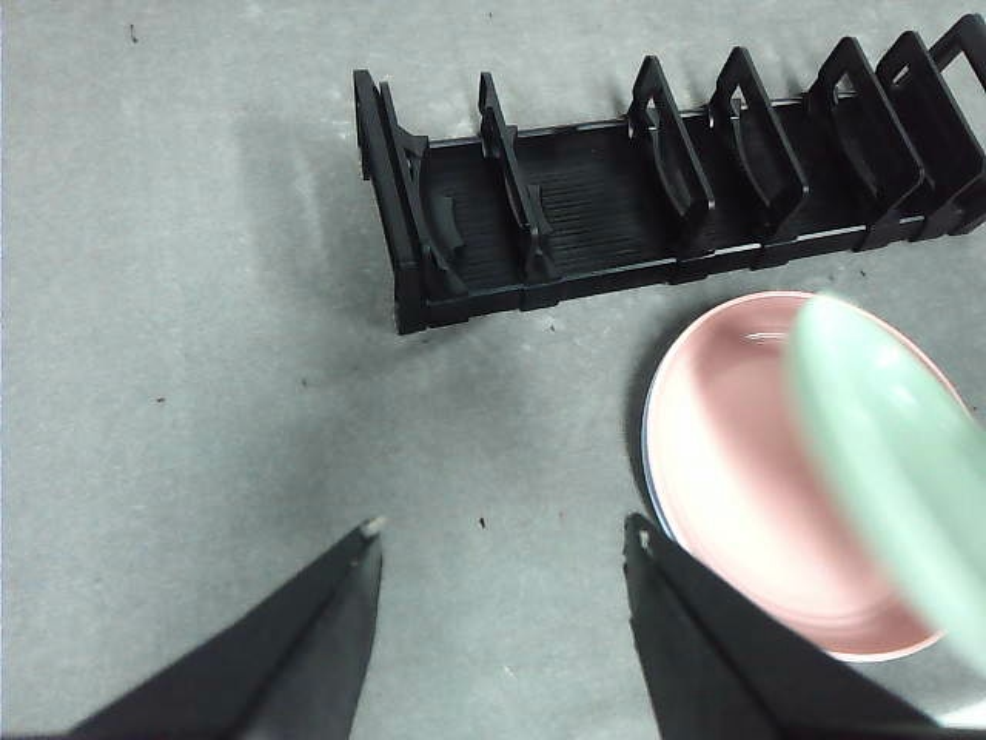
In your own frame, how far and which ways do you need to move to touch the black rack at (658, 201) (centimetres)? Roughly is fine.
Approximately 10 cm to the right, 2 cm up and 35 cm forward.
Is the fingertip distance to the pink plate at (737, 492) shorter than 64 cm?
yes
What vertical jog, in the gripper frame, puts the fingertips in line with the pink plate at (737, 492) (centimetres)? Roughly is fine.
For the arm to point straight at the pink plate at (737, 492), its up/down shift in the gripper frame is 13 cm down.
